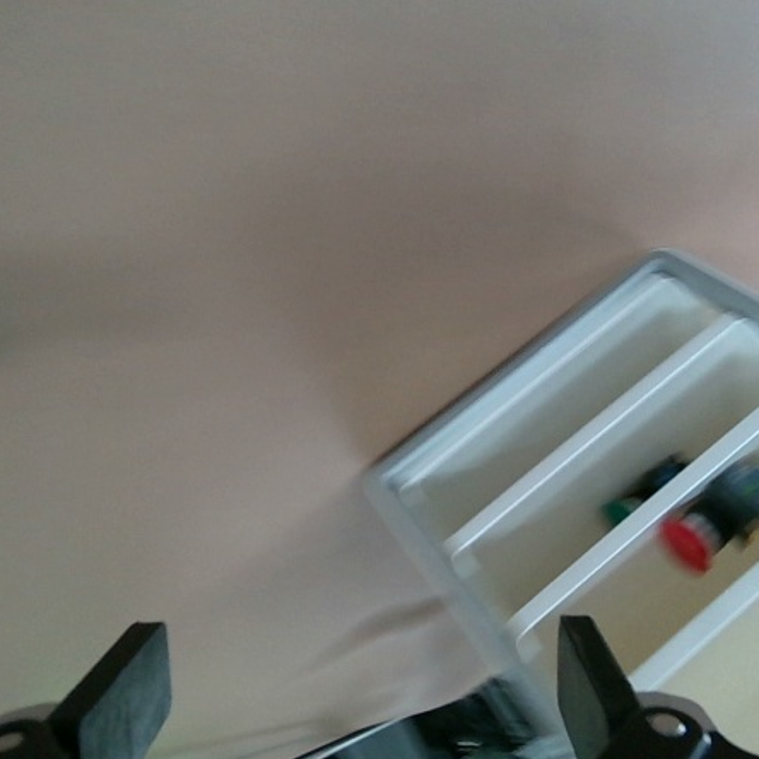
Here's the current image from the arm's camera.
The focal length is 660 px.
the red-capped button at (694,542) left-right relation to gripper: Right
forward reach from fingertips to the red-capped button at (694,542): 23.3 cm
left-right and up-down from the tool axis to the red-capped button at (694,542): Right 18.4 cm, down 5.5 cm
